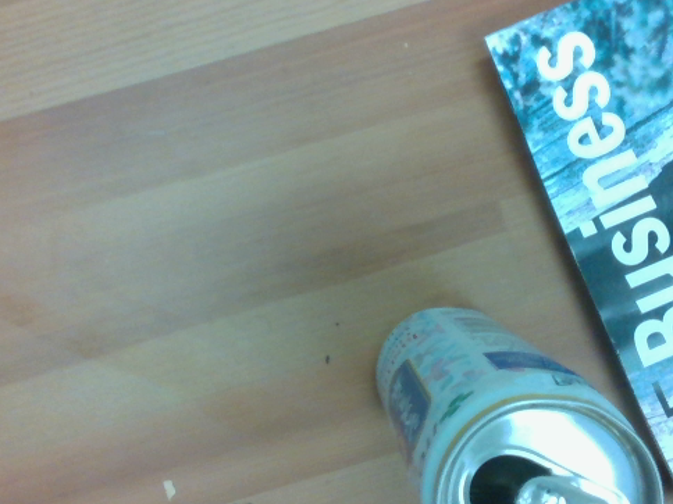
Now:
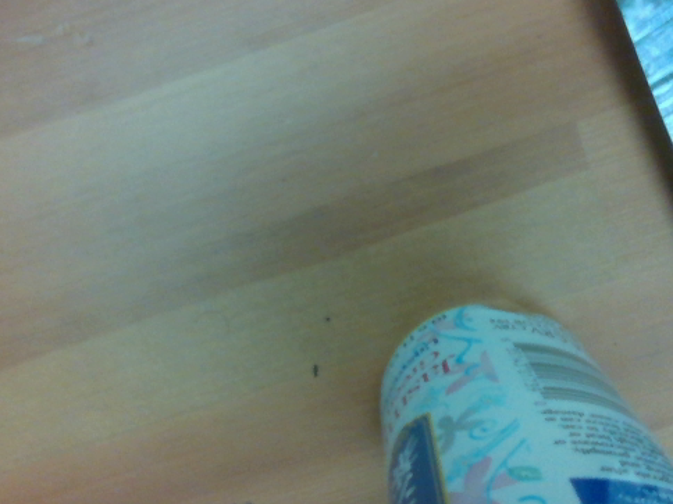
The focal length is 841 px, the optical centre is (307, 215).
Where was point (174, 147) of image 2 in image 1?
[243, 205]
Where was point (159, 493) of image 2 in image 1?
[214, 445]
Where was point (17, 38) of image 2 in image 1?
[148, 131]
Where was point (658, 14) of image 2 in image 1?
[546, 137]
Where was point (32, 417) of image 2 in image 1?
[131, 386]
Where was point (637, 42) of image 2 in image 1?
[534, 153]
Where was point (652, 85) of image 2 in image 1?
[543, 179]
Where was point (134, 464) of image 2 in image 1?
[199, 423]
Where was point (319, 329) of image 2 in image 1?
[331, 331]
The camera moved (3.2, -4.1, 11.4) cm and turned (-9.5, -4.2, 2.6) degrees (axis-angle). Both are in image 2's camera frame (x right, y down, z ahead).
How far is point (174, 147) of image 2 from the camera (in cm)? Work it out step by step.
Match in image 1: (243, 205)
Lens distortion: small
With the camera's turn undone = (243, 205) rotated by (9.5, 4.2, -2.6) degrees = (301, 66)
Disparity in x = 301 - 174 = 127 px
Pixels from centre = 301 - 307 = -6 px
Depth = (focal length * move right - pixels from centre * move ahead) / disparity = (841 * 3.2 - (-6) * 11.4) / 127 = (2691.2 - (-68.4)) / 127 = 2759.6 / 127 = 21.7 cm
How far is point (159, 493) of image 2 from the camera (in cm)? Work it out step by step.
Match in image 1: (214, 445)
Lens distortion: small
With the camera's turn undone = (214, 445) rotated by (9.5, 4.2, -2.6) degrees = (285, 302)
Disparity in y = 302 - 493 = -191 px
Pixels from centre = 302 - 215 = 87 px
Depth = (focal length * move down - pixels from centre * move ahead) / disparity = (841 * (-4.1) - 87 * 11.4) / (-191) = (-3448.1 - 991.8) / (-191) = -4439.9 / (-191) = 23.2 cm
